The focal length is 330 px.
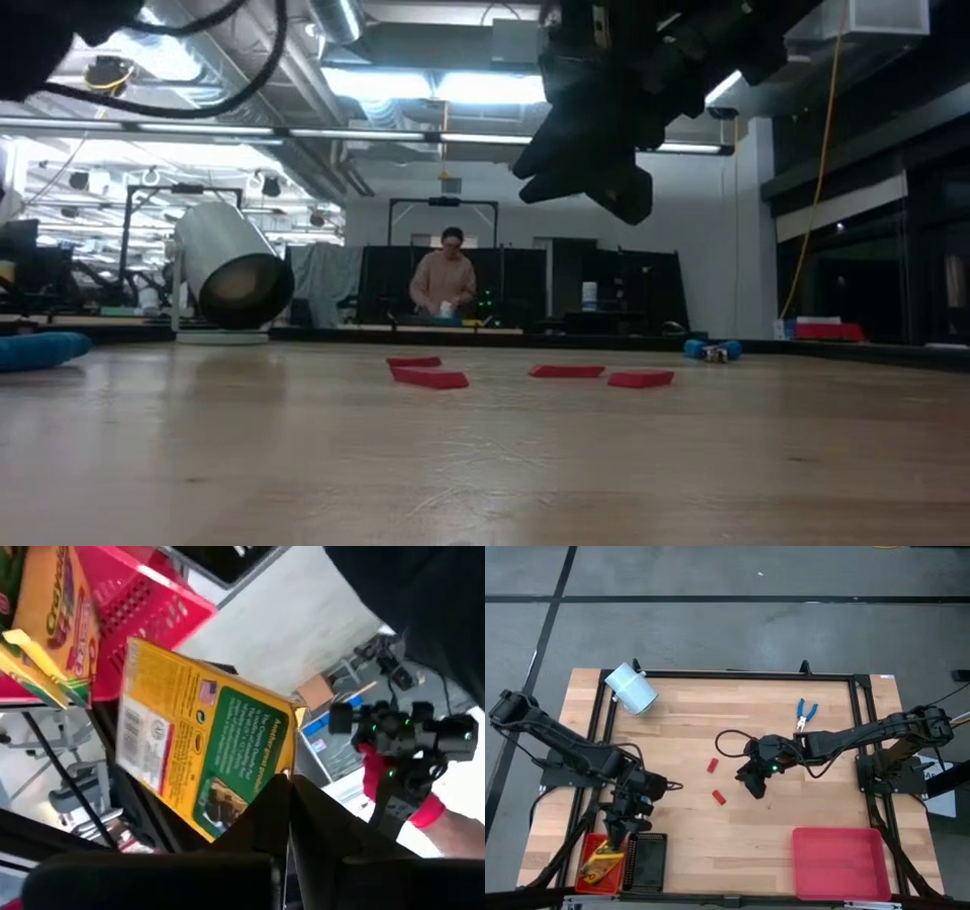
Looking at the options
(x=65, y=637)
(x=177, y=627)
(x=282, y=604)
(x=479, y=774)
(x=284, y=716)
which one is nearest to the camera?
(x=284, y=716)

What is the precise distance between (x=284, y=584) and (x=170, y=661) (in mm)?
2337

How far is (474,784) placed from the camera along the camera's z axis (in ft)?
11.383

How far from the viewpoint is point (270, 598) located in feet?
7.661

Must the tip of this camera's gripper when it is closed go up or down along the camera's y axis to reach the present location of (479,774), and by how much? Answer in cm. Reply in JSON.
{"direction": "down", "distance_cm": 48.4}

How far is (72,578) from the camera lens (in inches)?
7.14

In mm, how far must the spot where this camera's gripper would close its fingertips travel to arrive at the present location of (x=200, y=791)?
57

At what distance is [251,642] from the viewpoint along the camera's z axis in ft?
9.389

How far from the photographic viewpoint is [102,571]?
22.0 cm

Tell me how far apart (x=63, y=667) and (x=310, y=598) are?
2.781 m

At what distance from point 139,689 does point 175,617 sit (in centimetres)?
8.4

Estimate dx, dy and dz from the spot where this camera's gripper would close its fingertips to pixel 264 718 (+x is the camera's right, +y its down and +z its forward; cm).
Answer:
(-0.6, -2.4, 1.9)

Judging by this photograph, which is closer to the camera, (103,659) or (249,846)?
(249,846)

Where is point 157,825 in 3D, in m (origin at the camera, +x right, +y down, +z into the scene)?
(-0.064, 0.074, 0.249)

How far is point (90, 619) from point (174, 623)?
0.054 m

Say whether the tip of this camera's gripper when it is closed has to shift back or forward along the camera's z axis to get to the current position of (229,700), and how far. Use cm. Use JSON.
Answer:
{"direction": "forward", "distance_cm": 2.9}

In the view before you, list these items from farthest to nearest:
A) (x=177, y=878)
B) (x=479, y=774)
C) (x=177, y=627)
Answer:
(x=479, y=774), (x=177, y=627), (x=177, y=878)

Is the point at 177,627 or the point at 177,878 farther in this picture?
the point at 177,627

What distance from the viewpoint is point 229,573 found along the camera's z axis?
20.6 cm

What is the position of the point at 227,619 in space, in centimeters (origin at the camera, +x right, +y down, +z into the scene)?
(-10.1, -76.3, 231.2)

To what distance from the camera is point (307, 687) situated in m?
5.288

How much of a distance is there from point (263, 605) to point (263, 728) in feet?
7.945

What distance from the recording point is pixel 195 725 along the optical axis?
0.151m

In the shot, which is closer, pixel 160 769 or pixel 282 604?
pixel 160 769

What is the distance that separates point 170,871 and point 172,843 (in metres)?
0.227

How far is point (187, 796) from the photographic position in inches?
6.27

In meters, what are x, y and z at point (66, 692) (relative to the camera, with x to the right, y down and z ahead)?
(-0.105, -0.021, 0.199)
